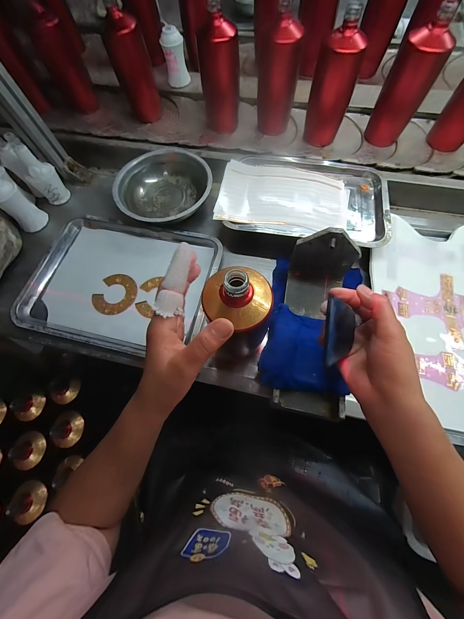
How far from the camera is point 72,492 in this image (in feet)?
0.92

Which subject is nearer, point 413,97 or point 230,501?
point 230,501

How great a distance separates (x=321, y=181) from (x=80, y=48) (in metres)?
0.87

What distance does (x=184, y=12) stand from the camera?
606 mm

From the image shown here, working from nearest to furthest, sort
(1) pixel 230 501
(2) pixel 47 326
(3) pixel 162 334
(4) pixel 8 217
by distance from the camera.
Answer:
(3) pixel 162 334 < (1) pixel 230 501 < (2) pixel 47 326 < (4) pixel 8 217

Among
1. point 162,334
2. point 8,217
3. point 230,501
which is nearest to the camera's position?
point 162,334

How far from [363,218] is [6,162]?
73.9cm

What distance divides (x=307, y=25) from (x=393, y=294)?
0.71 m

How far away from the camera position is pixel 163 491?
0.38 m

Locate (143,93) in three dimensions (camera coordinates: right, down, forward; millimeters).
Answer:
(-210, -516, 567)

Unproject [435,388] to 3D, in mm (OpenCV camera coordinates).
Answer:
(310, 118, 374)

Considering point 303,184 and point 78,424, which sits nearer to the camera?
point 303,184

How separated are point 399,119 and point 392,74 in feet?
0.27

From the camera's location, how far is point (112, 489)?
0.27 meters

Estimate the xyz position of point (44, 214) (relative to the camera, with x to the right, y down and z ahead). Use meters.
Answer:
(-0.419, -0.215, 0.544)

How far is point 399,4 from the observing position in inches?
20.90

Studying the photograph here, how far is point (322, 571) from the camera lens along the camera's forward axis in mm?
219

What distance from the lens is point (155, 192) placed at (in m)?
0.54

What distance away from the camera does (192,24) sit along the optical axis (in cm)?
61.9

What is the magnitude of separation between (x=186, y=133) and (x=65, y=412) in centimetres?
75.0

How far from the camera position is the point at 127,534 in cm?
32.3

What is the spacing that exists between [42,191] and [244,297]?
0.55 metres

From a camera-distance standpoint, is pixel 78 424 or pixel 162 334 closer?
pixel 162 334
